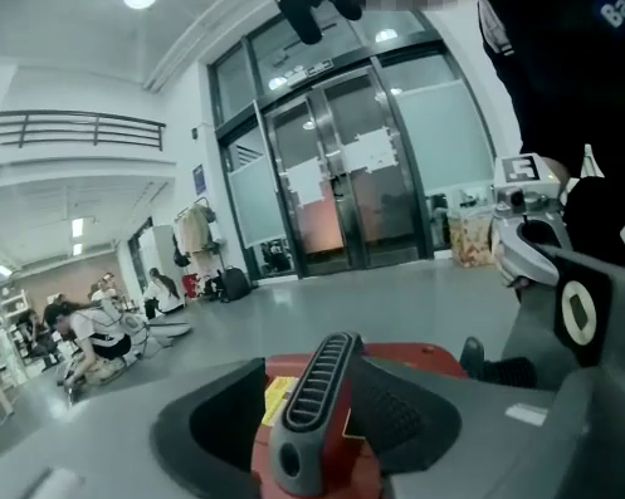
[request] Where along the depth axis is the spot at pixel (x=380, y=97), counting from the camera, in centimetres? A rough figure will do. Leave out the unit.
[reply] 179
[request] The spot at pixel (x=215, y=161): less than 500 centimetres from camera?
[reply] Yep
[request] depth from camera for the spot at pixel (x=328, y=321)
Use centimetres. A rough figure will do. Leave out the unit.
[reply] 115
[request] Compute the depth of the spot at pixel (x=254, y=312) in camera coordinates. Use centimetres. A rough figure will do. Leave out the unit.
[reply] 166
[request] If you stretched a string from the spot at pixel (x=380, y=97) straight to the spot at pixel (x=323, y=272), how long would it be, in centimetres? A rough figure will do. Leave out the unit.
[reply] 222
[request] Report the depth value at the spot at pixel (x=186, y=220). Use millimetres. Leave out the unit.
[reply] 2371
